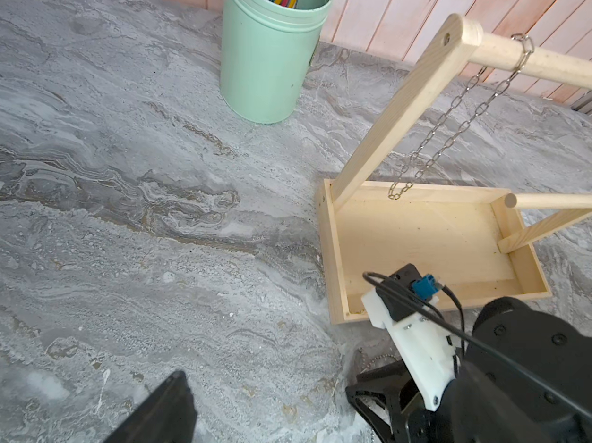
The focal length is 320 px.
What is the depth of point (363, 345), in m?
0.34
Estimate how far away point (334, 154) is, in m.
0.43
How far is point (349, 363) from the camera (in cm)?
33.1
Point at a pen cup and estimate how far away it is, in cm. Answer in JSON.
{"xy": [271, 35], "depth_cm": 31.1}
